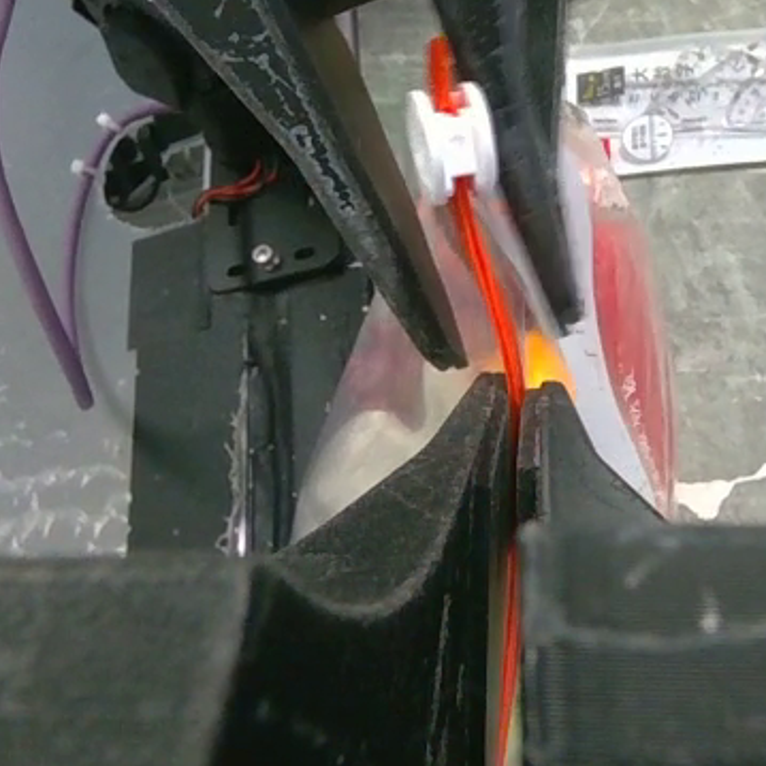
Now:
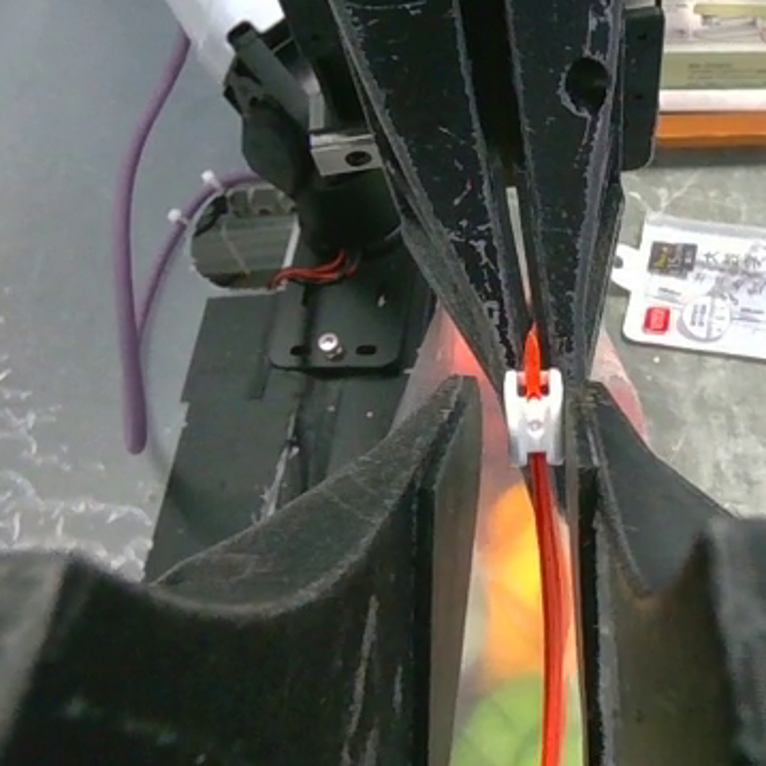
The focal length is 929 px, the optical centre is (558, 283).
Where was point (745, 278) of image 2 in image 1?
[680, 88]
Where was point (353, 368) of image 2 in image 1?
[294, 275]
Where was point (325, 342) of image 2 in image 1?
[259, 255]
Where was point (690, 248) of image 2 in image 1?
[617, 72]
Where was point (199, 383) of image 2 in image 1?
[143, 326]
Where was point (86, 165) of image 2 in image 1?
out of view
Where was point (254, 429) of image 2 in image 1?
[209, 360]
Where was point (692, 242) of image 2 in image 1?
[618, 65]
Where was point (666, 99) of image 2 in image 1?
out of view
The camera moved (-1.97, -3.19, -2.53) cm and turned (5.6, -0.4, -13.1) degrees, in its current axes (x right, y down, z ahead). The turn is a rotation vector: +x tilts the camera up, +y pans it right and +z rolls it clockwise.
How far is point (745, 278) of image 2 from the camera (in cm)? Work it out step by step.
In image 1: (680, 88)
Lens distortion: small
With the camera's turn undone = (680, 88) rotated by (-5.6, 0.4, 13.1) degrees = (715, 213)
Disparity in y = 213 - 278 = -65 px
Pixels from centre = 213 - 283 = -70 px
Depth = (focal length * move down - pixels from centre * move ahead) / disparity = (929 * (-3.19) - (-70) * (-2.53)) / (-65) = (-2963.51 - 177.1) / (-65) = -3140.61 / (-65) = 48.3 cm
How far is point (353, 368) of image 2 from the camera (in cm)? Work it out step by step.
In image 1: (294, 275)
Lens distortion: small
With the camera's turn undone = (294, 275) rotated by (-5.6, 0.4, 13.1) degrees = (299, 306)
Disparity in y = 306 - 368 = -62 px
Pixels from centre = 306 - 283 = 23 px
Depth = (focal length * move down - pixels from centre * move ahead) / disparity = (929 * (-3.19) - 23 * (-2.53)) / (-62) = (-2963.51 - (-58.19)) / (-62) = -2905.32 / (-62) = 46.9 cm
